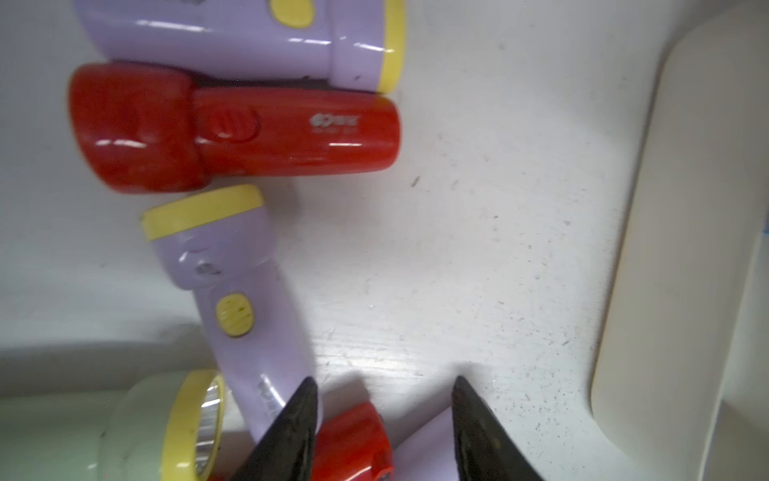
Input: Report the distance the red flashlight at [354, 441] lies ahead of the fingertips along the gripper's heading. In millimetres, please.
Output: Approximately 22 millimetres
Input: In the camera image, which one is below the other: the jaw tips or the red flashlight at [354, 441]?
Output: The red flashlight at [354, 441]
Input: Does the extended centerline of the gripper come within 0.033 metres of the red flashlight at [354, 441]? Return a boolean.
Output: False
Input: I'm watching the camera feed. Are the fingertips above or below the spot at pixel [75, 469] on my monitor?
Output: Above
